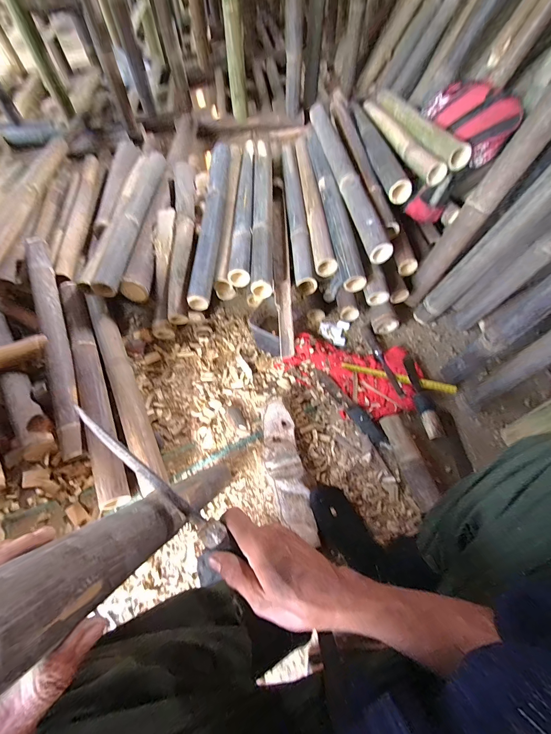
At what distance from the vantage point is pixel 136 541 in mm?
275

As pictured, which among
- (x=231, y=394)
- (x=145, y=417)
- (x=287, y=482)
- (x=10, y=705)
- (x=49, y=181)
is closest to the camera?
(x=10, y=705)

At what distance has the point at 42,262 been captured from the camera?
0.865 m

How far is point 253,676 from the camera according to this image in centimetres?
42.8

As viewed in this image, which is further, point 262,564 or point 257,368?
point 257,368

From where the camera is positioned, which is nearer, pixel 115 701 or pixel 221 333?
pixel 115 701

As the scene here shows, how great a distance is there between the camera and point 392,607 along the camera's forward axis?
29.9cm

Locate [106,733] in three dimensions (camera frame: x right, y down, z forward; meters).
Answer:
(-0.144, 0.312, 0.266)

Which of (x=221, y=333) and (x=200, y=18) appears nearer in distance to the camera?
(x=221, y=333)

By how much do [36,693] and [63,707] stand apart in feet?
0.394

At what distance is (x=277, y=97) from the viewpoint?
4.930 feet

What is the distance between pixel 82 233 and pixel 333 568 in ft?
3.919

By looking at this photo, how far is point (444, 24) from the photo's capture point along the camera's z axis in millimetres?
1119

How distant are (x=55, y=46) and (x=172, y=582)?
7.848ft

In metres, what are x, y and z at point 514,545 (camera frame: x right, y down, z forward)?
(0.277, 0.207, 0.362)

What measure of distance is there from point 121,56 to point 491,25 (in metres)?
1.412

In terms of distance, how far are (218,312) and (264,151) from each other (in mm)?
563

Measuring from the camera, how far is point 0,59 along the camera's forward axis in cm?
154.7

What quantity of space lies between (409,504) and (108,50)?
1.843 metres

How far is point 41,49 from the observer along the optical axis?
3.774ft

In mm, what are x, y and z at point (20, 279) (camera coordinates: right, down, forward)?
(-731, -251, 896)

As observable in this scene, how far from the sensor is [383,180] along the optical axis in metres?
0.843

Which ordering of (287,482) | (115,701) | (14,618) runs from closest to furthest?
(14,618)
(115,701)
(287,482)
